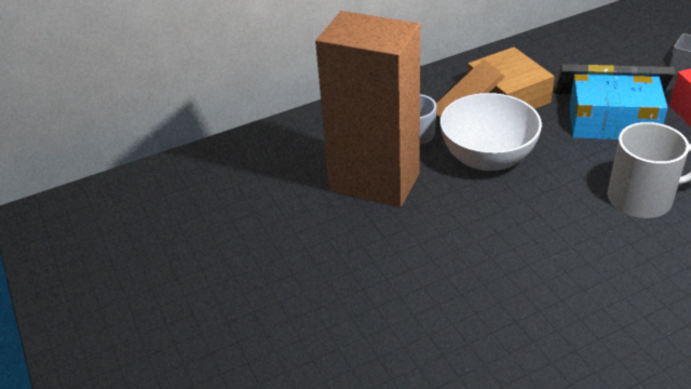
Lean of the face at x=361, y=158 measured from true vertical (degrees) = 0
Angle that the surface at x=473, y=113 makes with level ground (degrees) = 66
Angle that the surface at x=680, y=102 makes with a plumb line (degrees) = 0
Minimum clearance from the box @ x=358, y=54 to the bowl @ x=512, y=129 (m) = 0.039
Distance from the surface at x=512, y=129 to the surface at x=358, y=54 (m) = 0.344
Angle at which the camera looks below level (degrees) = 41
